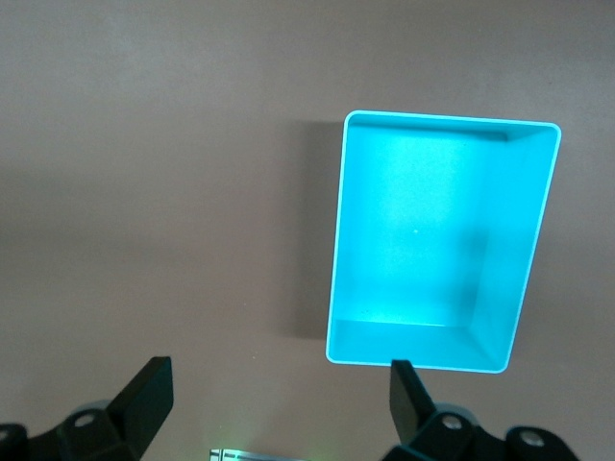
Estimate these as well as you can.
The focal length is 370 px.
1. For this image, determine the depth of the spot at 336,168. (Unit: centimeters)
Around 52.6 centimeters
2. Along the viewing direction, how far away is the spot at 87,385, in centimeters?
Around 63.5 centimeters
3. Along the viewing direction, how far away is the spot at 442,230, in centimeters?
Around 54.1 centimeters
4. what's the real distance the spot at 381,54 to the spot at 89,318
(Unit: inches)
Around 23.6 inches
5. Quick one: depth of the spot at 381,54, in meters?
Around 0.485 meters
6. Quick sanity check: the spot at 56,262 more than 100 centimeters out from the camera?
No
